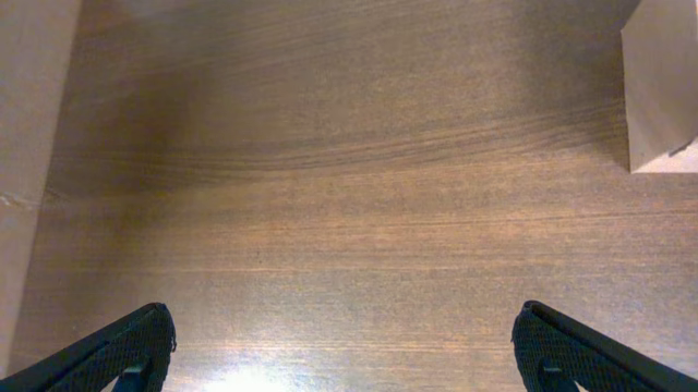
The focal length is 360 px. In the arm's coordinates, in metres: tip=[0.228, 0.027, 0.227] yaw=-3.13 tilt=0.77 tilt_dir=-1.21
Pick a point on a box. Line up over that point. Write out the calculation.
Box: pixel (660, 88)
Where the gripper would land: (430, 300)
Gap right in the picture ~ 0.169 m
Gap up in the picture ~ 0.145 m
Picture right, in the arm's axes = (cos(yaw), sin(yaw)) = (cos(-3.13), sin(-3.13)) = (-1.000, -0.012)
Picture up, in the arm's axes = (-sin(yaw), cos(yaw)) = (0.012, -1.000)
Move = gap right * picture right + gap up * picture up = 0.169 * (-1.000, -0.012) + 0.145 * (0.012, -1.000) = (-0.167, -0.147) m
Goal = tip + move = (0.228, 0.027) + (-0.167, -0.147) = (0.061, -0.120) m
Distance to move = sqrt((-0.167)**2 + (-0.147)**2) = 0.222 m
Lined up to begin with (within 0.02 m)? 0.222 >= 0.02, so no
